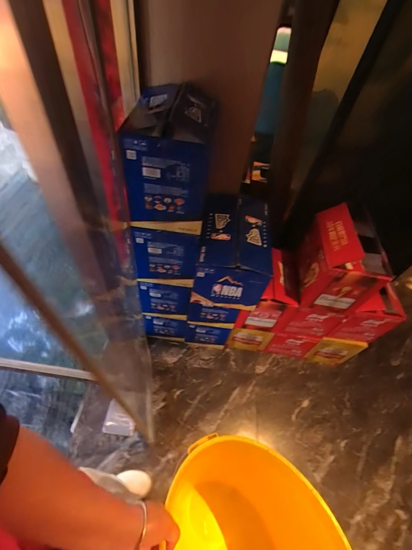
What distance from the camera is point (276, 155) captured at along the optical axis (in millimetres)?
1420

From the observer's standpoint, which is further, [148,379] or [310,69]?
[148,379]

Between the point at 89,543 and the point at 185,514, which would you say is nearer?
the point at 89,543

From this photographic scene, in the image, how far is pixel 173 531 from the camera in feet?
1.36

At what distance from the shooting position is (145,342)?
4.506 feet

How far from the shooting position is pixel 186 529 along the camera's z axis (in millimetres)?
650

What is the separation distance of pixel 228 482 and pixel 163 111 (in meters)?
0.94

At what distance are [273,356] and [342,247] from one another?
773mm

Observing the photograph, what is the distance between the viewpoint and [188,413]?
4.015 feet

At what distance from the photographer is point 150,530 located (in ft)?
1.27

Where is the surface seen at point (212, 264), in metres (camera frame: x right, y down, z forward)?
(0.019, -0.032, 0.808)

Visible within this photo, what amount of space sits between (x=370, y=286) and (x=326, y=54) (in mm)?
917

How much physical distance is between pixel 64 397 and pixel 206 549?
110.1 cm

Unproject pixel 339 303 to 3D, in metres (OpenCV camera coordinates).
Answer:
(0.507, 0.109, 1.011)

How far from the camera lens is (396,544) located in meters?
1.02

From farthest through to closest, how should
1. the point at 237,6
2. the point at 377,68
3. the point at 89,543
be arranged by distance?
the point at 377,68 → the point at 237,6 → the point at 89,543

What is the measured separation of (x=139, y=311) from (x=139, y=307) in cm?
3.1

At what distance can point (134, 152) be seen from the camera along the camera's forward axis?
609mm

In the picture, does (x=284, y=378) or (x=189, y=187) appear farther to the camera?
(x=284, y=378)

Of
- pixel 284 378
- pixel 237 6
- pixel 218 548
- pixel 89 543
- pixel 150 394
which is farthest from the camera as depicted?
pixel 284 378

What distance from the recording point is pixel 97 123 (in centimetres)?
57.3

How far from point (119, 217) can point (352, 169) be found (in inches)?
33.41

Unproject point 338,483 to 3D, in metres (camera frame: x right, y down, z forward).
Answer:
(0.562, 0.883, 1.123)
